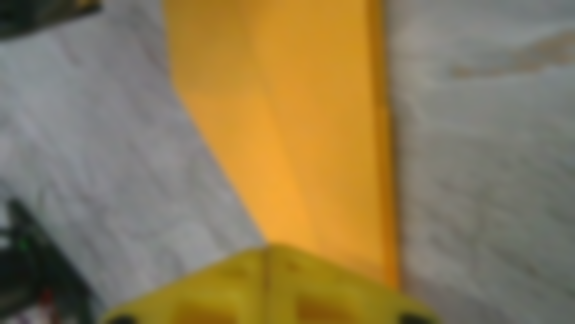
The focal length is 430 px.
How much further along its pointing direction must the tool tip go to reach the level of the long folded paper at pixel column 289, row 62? Approx. 46 millimeters.
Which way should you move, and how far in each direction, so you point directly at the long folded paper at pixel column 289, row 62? 7 millimeters to the right and 31 millimeters up, then it's aligned.
